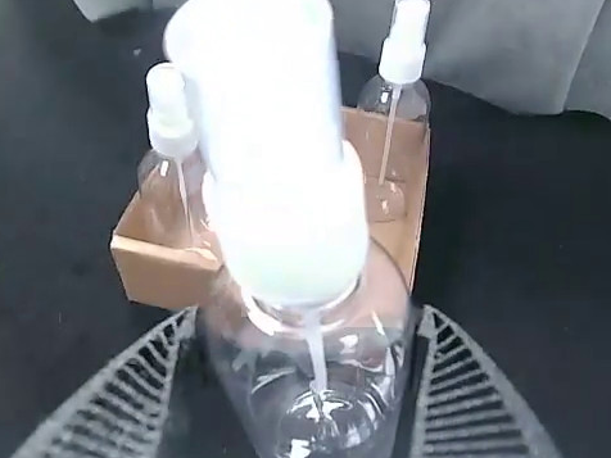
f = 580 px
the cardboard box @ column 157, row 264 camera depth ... 29 cm.
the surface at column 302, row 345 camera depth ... 11 cm.
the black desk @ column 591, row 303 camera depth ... 33 cm.
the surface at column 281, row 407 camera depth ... 12 cm.
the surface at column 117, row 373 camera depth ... 10 cm.
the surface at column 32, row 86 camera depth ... 43 cm.
